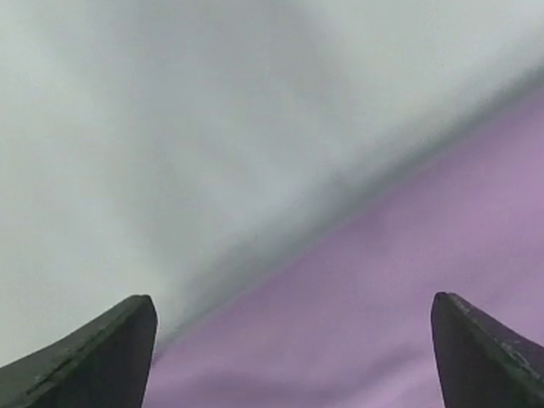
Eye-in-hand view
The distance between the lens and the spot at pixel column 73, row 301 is 23 cm.
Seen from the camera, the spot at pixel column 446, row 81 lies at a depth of 16 cm.
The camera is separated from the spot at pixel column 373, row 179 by 18 cm.
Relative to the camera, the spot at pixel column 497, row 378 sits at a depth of 10 cm.
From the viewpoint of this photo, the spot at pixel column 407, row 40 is 16 cm away.
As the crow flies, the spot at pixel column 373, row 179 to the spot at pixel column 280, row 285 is 5 cm.
